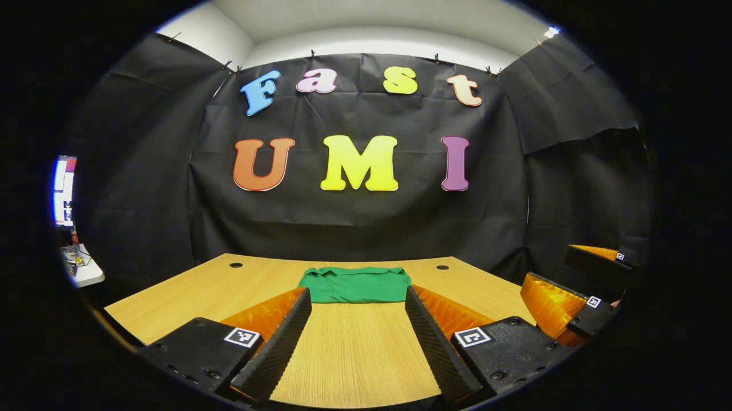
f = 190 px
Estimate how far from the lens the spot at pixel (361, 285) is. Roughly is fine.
51 cm.
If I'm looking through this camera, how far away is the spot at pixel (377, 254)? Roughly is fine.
78 cm.
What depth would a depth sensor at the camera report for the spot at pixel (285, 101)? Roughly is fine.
71 cm.
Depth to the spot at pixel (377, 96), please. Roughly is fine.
73 cm.
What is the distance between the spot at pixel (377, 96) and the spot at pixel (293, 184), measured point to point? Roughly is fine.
62 cm.
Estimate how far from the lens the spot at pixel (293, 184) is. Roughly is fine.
73 cm.
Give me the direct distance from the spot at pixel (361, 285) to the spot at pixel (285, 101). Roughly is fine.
97 cm.
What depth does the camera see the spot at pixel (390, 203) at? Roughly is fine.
76 cm.
